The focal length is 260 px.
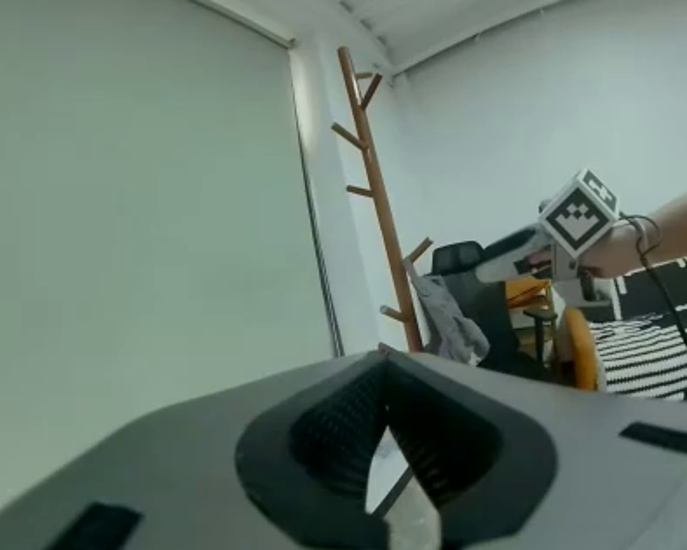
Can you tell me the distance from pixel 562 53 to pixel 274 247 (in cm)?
266.6

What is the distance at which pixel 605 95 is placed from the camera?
1.114 meters

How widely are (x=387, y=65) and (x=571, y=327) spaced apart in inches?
104.28

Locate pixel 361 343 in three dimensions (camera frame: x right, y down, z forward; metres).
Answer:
(0.088, 0.347, 1.357)

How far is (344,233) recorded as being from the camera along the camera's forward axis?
4.321 ft

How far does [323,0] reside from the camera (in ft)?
3.993

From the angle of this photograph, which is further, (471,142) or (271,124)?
(471,142)

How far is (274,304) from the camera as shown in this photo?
1180mm

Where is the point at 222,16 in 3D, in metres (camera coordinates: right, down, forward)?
(-0.778, -1.417, 1.026)

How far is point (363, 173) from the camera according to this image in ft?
4.571

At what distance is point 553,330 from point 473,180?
1.384 m

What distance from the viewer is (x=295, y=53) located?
138.4 centimetres

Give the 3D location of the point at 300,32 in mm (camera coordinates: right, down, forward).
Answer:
(-360, -1616, 1334)

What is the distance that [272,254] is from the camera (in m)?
1.210

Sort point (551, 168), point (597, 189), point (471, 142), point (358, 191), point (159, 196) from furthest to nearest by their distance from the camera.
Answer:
point (471, 142) > point (551, 168) > point (159, 196) > point (358, 191) > point (597, 189)

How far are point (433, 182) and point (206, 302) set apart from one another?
1.999m

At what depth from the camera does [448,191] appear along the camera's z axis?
82.11 inches

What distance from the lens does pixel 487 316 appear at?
1579 mm

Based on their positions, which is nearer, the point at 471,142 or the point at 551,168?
the point at 551,168

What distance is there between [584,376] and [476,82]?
2384 millimetres

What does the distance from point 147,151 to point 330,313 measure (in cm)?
110.0

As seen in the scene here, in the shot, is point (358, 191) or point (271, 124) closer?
point (358, 191)

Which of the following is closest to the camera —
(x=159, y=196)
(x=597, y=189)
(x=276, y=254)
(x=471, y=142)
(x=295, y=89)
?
(x=597, y=189)
